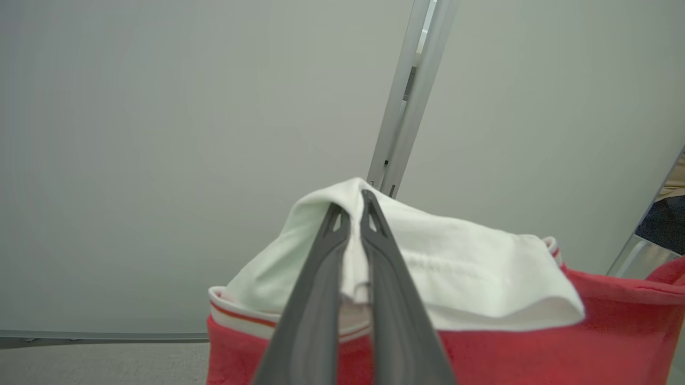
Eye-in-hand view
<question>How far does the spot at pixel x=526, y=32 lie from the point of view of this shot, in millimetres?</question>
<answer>515 millimetres</answer>
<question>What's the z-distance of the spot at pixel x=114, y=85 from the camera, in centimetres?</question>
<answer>39.3 centimetres</answer>
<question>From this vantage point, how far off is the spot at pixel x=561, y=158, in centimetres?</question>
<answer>65.5 centimetres</answer>
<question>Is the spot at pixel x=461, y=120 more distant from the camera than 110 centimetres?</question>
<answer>No</answer>
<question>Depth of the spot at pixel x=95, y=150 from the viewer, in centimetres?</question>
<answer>41.7 centimetres</answer>
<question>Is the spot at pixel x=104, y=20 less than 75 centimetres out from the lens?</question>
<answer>Yes</answer>
